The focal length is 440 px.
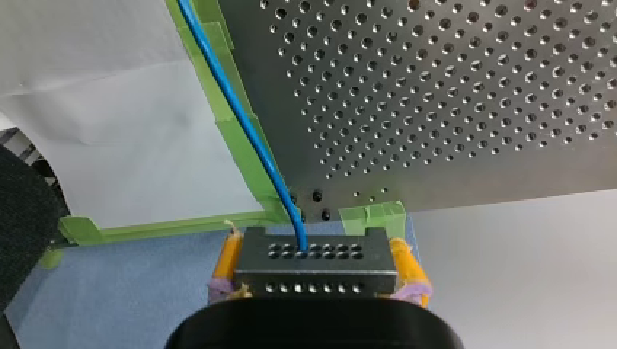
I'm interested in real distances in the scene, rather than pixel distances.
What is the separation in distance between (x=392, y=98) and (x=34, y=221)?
1.429 ft

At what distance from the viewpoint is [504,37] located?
1.115 feet

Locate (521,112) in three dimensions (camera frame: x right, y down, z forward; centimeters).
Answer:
(18.2, -6.4, 37.8)

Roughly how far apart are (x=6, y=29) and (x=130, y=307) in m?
0.434

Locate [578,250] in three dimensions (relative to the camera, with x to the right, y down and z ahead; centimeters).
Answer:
(40.4, 9.7, 66.3)

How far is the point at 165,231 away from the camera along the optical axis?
0.572 m

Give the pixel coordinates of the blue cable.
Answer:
(240, 115)

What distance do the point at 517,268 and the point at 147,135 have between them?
0.570 metres

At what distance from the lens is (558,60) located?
1.125 feet

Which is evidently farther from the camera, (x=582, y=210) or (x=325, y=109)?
(x=582, y=210)

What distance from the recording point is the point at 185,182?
49.9 centimetres

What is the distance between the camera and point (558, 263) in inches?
26.61

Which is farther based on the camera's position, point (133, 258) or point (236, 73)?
point (133, 258)

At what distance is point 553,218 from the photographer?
2.098 feet

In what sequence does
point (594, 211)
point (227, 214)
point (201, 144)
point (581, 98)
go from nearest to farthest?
point (581, 98)
point (201, 144)
point (227, 214)
point (594, 211)

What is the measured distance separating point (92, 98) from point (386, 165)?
308 millimetres

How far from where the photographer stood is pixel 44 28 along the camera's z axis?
40.5 cm

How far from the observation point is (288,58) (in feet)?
1.227
